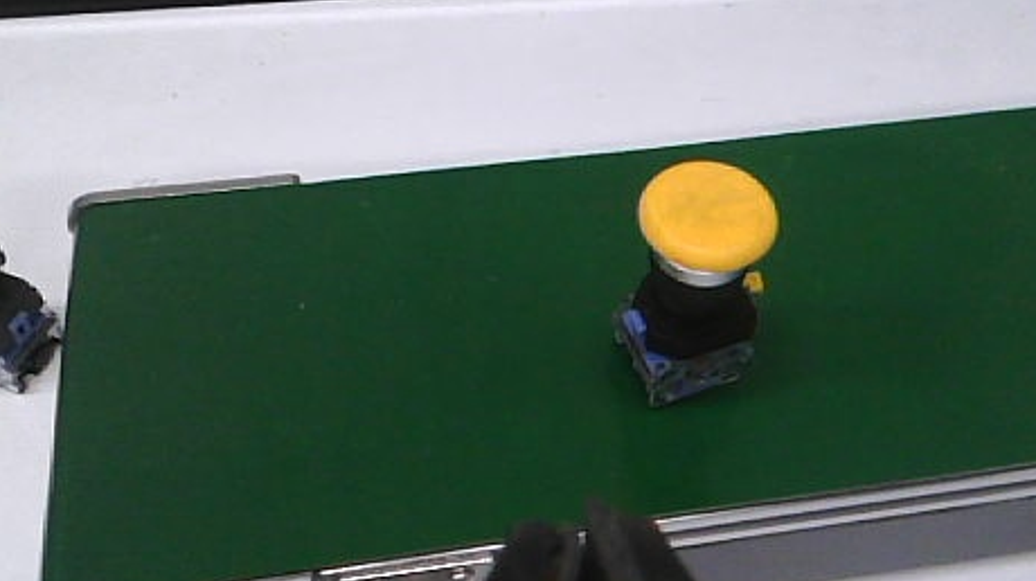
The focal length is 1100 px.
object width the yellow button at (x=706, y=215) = 1.4 inches
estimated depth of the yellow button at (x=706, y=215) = 11.7 inches
